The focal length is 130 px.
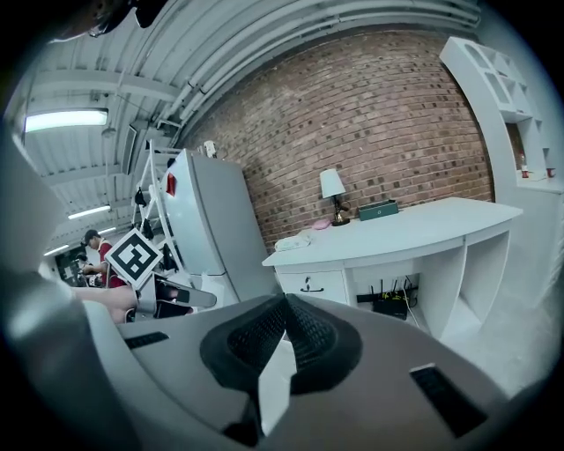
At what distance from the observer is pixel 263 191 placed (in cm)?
129.9

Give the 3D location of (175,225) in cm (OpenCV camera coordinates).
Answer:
(-93.9, 0.6, 97.8)

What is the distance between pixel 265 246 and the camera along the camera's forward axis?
1.426 metres

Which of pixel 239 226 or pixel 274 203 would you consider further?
pixel 274 203

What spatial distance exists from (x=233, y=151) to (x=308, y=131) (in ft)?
2.834

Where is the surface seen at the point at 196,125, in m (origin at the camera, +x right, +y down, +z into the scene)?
(-1.387, -1.587, 1.594)

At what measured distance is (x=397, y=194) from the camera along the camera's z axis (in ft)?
2.653

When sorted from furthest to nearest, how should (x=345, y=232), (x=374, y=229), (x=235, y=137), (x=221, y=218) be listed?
(x=235, y=137) > (x=221, y=218) > (x=345, y=232) > (x=374, y=229)

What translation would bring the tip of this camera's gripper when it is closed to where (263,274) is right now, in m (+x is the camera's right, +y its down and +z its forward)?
(-0.182, 0.425, 1.135)

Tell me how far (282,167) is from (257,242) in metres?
0.742

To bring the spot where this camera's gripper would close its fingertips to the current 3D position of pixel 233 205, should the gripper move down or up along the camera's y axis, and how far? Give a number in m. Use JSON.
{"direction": "up", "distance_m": 0.220}

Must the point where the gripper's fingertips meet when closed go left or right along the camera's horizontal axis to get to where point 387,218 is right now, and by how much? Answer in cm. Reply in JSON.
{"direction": "right", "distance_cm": 64.6}

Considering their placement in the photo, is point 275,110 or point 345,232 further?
point 275,110

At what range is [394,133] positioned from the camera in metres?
0.714

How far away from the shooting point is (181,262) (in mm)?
1110

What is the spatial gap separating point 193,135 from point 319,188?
2166 mm

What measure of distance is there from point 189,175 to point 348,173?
3.777 feet

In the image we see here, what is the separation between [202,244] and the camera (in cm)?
83.9

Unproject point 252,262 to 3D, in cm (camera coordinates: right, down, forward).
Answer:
(-27.4, 32.7, 113.9)

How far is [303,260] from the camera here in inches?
21.12

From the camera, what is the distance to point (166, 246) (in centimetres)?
102.1

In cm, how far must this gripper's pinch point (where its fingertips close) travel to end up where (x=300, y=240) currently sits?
59.2

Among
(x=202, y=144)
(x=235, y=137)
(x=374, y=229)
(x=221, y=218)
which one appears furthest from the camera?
(x=202, y=144)

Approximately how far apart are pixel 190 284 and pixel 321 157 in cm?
167.8

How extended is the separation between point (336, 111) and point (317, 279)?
1.253 meters

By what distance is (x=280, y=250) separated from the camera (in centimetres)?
74.0

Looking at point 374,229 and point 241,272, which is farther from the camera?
point 241,272
